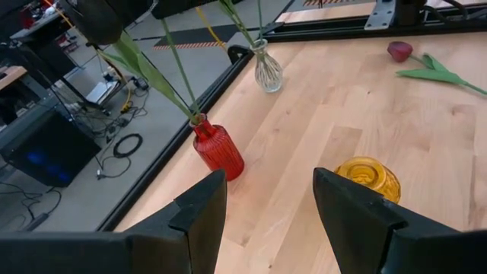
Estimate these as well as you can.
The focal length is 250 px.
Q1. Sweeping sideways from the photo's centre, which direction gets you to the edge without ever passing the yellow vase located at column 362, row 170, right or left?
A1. left

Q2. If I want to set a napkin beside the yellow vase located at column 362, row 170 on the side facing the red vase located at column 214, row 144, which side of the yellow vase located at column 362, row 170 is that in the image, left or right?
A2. left

